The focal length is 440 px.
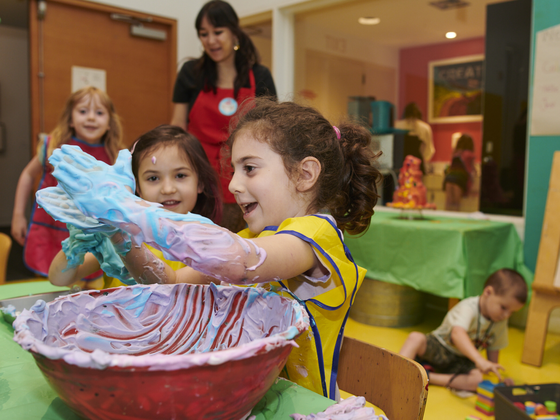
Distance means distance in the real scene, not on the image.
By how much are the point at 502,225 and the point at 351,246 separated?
2.70ft

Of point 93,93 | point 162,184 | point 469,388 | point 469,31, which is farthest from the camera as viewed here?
point 469,31

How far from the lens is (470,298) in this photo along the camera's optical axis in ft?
6.57

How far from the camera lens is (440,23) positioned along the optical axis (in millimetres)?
2988

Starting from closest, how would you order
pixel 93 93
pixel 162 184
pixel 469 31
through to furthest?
pixel 162 184 → pixel 93 93 → pixel 469 31

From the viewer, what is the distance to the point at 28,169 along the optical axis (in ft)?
7.16

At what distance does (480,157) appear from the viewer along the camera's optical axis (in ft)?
9.14

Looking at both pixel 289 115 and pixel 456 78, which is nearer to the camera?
pixel 289 115

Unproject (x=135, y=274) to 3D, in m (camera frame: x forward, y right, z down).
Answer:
(0.83, -0.27, 0.12)

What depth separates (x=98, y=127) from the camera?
213 cm

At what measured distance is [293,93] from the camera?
111 centimetres

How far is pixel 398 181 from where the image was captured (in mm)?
2773

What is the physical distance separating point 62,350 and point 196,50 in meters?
3.89

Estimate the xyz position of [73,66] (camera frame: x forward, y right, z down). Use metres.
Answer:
(3.35, -1.57, -1.09)

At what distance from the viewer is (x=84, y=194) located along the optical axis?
525mm

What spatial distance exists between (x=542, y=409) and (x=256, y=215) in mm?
1093

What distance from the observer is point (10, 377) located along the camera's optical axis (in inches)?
24.0

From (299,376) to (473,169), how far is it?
2485 millimetres

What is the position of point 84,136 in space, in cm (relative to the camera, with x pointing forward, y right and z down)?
(210, -93, -35)

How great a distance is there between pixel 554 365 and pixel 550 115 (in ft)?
4.16

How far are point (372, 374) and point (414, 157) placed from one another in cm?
234

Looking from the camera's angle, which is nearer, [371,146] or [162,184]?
[371,146]
